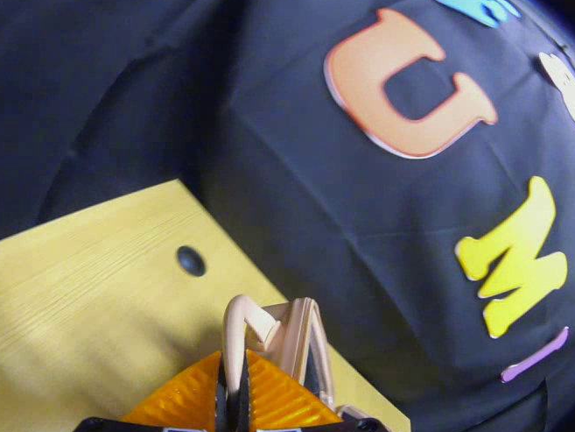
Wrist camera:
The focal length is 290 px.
Q: How far from the camera would you say the point at (262, 116) is?
[A] 442 millimeters [B] 1854 millimeters [C] 906 millimeters
A: A
Q: How much distance separates the camera from the point at (429, 177)?
[A] 453 millimeters [B] 269 millimeters [C] 160 millimeters [D] 764 millimeters
A: A
Q: In terms of distance to the camera, which is greater: the point at (365, 131) or the point at (142, 272)?
[A] the point at (365, 131) [B] the point at (142, 272)
A: A
Q: What's the range from the camera to the point at (80, 184)?
[A] 478 millimeters [B] 839 millimeters
A: A
Q: depth from camera for the point at (357, 266)
[A] 1531 millimeters [B] 882 millimeters [C] 509 millimeters [D] 2655 millimeters
A: C
Q: Kindly provide the distance between the point at (270, 46) and the point at (365, 131).
[A] 123 millimeters [B] 424 millimeters [C] 66 millimeters [D] 229 millimeters
A: D
Q: How far back from the lens is the point at (270, 46)?
[A] 398 millimeters [B] 642 millimeters [C] 152 millimeters [D] 246 millimeters
A: A
Q: Any idea how far the point at (262, 116) is from the point at (142, 272)?
[A] 332 millimeters [B] 157 millimeters
A: A
